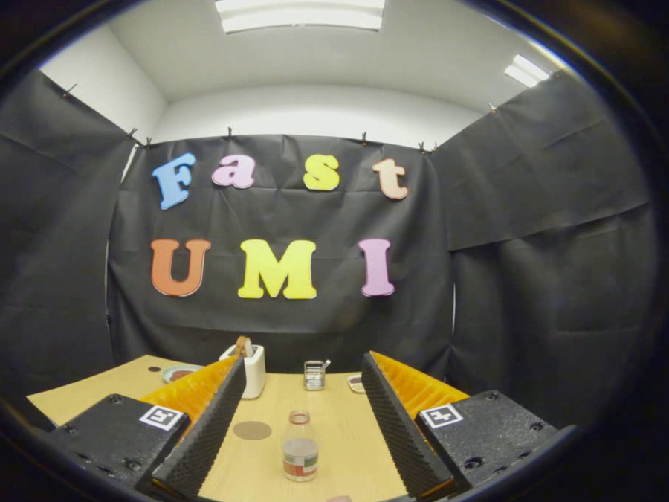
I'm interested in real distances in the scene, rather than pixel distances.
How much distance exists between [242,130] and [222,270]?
41.04 inches

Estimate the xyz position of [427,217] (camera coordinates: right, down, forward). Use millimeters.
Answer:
(504, -208, 1236)

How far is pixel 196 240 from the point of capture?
1025 mm

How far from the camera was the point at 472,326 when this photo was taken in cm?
95.7

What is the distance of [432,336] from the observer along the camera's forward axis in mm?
1035

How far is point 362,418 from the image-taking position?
0.50 meters

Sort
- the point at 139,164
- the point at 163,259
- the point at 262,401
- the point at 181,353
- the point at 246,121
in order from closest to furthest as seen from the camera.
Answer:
the point at 262,401 → the point at 181,353 → the point at 163,259 → the point at 139,164 → the point at 246,121

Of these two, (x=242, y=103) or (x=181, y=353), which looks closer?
(x=181, y=353)

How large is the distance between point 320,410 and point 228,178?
1.26m

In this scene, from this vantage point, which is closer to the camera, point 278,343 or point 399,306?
point 278,343

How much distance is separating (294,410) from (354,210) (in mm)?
1002

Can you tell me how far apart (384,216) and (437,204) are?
354 mm

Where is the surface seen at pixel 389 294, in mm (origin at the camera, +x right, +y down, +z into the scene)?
(255, 223, 1071)

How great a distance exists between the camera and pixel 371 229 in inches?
45.70

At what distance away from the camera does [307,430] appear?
0.28 metres

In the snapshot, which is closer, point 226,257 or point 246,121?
point 226,257

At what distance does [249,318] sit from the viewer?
944 mm

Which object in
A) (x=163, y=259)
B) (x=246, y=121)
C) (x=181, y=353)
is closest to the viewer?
(x=181, y=353)

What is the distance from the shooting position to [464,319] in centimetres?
101.1

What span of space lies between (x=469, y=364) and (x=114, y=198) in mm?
2150

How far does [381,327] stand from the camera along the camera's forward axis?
1020mm

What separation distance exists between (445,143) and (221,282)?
1.55 m

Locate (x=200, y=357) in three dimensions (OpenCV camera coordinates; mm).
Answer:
(-576, 534, 852)
